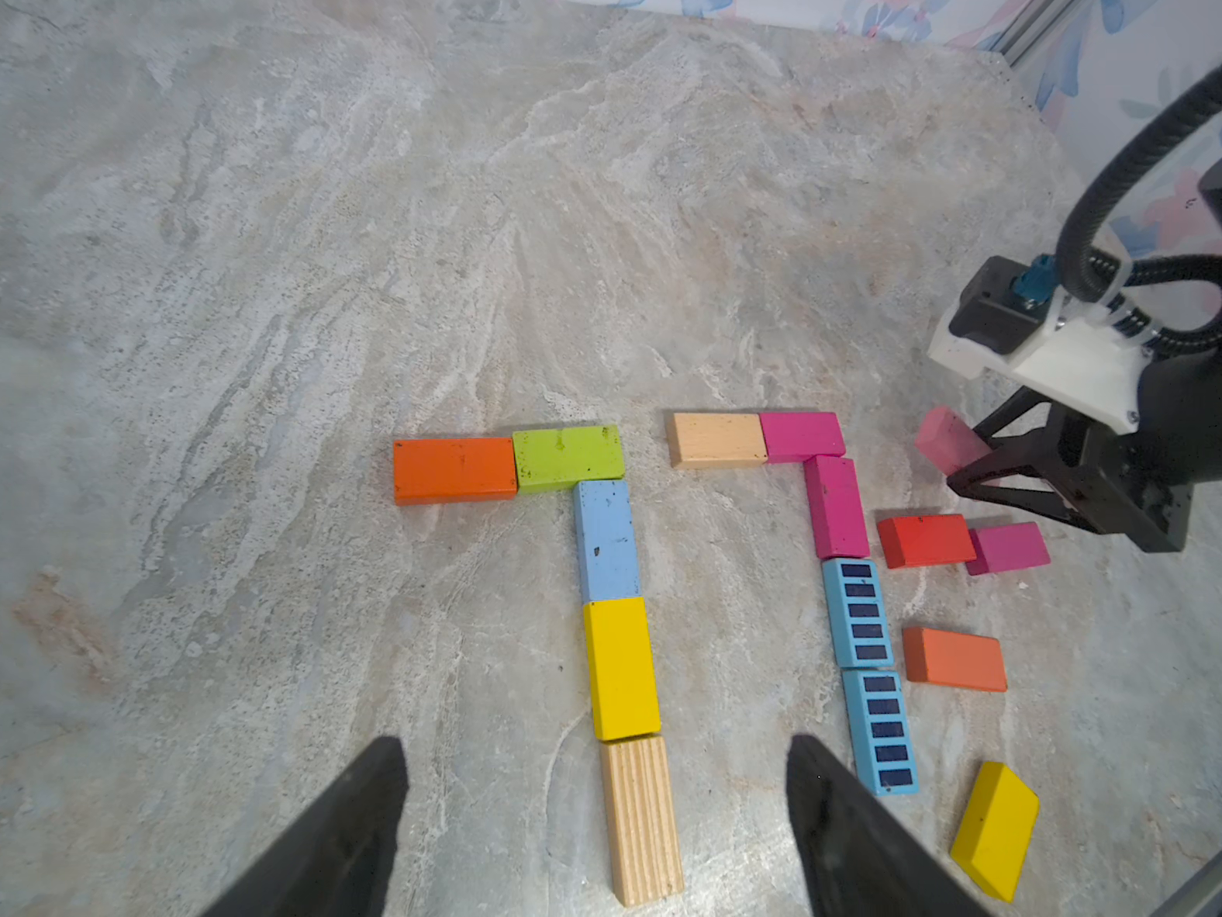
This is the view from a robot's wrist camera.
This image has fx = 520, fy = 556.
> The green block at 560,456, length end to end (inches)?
2
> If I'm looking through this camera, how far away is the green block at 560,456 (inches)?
11
